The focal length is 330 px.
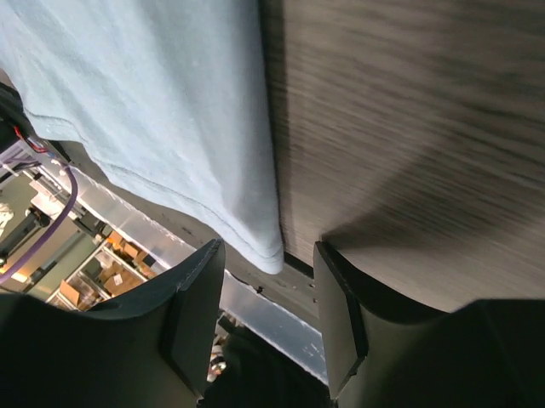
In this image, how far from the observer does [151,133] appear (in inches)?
5.96

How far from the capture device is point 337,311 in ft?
0.315

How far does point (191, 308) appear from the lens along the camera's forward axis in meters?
0.091

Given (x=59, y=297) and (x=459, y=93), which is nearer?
(x=459, y=93)

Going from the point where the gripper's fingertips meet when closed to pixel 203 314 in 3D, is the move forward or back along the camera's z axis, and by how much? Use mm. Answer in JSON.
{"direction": "back", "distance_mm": 42}

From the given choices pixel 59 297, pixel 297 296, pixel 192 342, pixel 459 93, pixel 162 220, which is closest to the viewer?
pixel 459 93

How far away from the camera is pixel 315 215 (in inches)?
5.23

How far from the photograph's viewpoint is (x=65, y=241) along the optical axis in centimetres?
358.7

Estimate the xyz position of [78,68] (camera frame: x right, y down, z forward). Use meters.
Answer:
(-0.083, -0.057, 0.140)

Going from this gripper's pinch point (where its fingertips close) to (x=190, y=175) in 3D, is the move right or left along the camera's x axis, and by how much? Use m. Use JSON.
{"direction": "left", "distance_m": 0.038}

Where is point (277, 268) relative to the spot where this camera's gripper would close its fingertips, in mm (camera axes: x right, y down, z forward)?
(5, 17, 32)

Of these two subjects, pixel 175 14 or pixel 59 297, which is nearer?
pixel 175 14

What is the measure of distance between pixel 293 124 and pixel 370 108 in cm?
2.7

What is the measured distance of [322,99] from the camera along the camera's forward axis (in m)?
0.082

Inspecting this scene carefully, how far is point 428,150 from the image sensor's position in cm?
7.4

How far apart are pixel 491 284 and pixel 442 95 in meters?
0.066

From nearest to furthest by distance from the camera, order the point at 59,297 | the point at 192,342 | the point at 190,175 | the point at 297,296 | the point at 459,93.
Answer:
1. the point at 459,93
2. the point at 192,342
3. the point at 190,175
4. the point at 297,296
5. the point at 59,297

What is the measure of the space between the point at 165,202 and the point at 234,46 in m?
0.149

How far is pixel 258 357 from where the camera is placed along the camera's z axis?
0.934 metres

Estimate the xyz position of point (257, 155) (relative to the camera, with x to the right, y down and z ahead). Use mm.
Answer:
(-5, -16, 110)

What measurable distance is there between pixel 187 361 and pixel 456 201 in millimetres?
81

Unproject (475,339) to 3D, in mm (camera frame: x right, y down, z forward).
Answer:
(23, 15, 37)

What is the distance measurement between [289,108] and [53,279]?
4238 millimetres

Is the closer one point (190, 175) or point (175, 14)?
point (175, 14)

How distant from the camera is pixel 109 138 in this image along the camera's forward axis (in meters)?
0.180

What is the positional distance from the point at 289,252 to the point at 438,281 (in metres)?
0.087

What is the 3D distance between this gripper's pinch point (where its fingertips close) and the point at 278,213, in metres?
0.015
